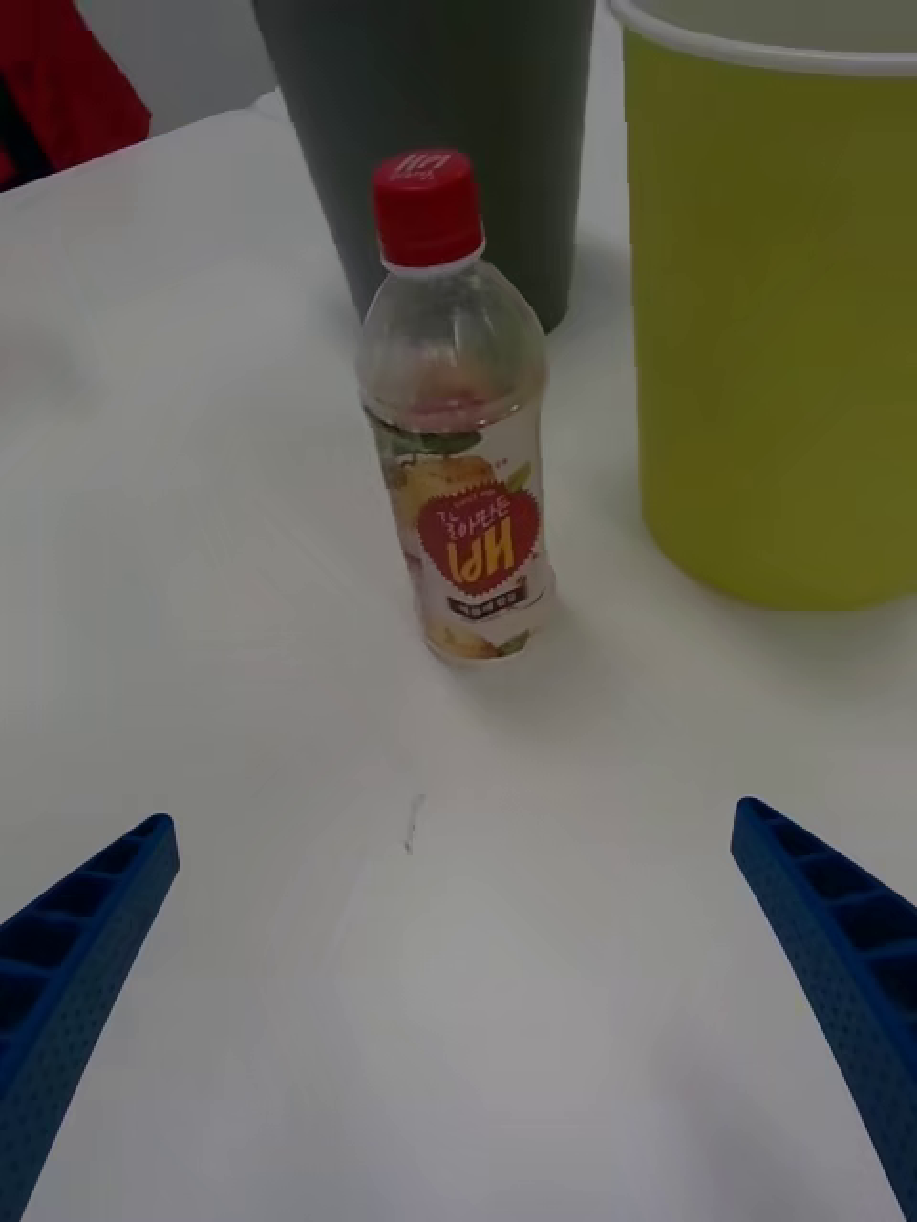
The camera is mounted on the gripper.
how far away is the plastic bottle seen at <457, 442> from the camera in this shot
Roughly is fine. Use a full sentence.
Relative to the camera, the plastic bottle seen at <457, 442> sits at a depth of 25 cm.
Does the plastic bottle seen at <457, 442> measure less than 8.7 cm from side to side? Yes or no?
yes
